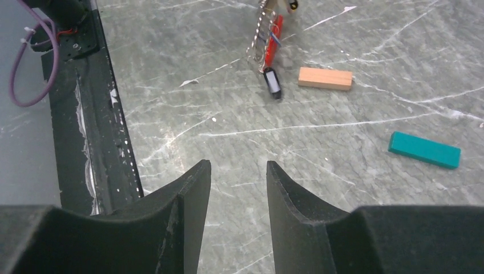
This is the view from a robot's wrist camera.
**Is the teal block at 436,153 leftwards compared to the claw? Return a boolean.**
False

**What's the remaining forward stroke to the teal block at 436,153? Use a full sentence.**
Projected onto the approach axis, the distance from the fingertips to the teal block at 436,153 comes to 9.6 centimeters.

